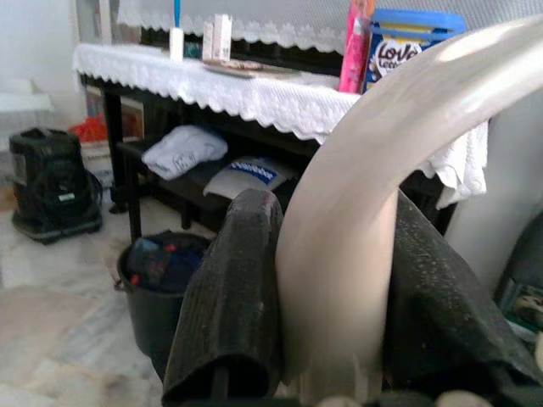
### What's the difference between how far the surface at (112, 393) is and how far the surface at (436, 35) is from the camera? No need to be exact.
15 cm

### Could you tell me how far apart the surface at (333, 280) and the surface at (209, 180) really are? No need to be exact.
94 cm

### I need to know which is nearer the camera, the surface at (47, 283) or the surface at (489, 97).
the surface at (489, 97)

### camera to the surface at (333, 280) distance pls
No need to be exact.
6 cm

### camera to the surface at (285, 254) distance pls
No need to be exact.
6 cm

